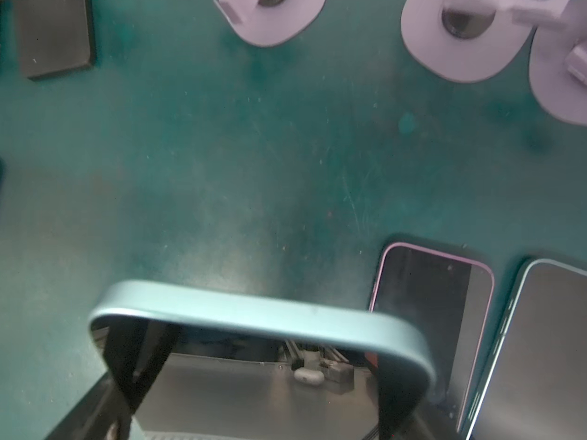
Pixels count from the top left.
The depth at the surface at x=136, y=263 is 25 cm.
A straight line from the surface at x=136, y=263 to the surface at x=198, y=41 would be 18 cm long.
The surface at x=198, y=41 lies at roughly 24 cm from the camera.
Relative to the camera, the surface at x=403, y=141 sits at a depth of 24 cm.
The Euclidean distance from the surface at x=10, y=436 to the surface at x=442, y=369 measures 36 cm.
